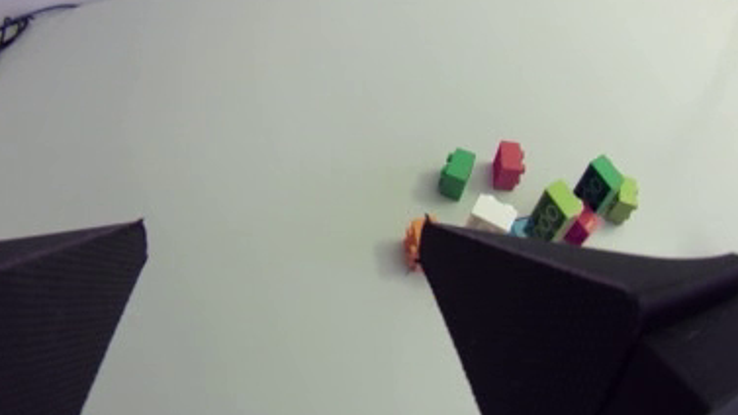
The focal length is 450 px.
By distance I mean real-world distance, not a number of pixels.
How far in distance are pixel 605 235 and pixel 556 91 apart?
18.5 centimetres

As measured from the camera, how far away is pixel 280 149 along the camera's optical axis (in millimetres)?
419

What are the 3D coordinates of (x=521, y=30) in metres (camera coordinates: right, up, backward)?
(0.210, 0.219, -0.531)

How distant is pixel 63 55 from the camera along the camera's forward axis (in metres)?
0.50

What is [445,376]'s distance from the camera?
0.31 metres

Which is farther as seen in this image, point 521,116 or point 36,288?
point 521,116

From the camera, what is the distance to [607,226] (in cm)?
38.0

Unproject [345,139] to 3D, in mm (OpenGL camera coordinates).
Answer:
(-23, 65, -428)

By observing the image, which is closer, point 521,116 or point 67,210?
point 67,210

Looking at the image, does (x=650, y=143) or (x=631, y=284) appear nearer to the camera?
(x=631, y=284)

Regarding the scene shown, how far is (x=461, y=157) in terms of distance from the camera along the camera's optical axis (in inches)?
14.99

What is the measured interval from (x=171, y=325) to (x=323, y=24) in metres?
0.40

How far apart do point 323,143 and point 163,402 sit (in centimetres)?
27.4

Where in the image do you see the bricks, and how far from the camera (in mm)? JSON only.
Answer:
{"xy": [560, 206], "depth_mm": 316}

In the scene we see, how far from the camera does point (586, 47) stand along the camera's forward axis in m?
0.52

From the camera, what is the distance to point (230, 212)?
380 millimetres

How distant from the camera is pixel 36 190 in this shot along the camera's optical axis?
1.237ft

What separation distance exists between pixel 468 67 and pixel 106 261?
18.52 inches
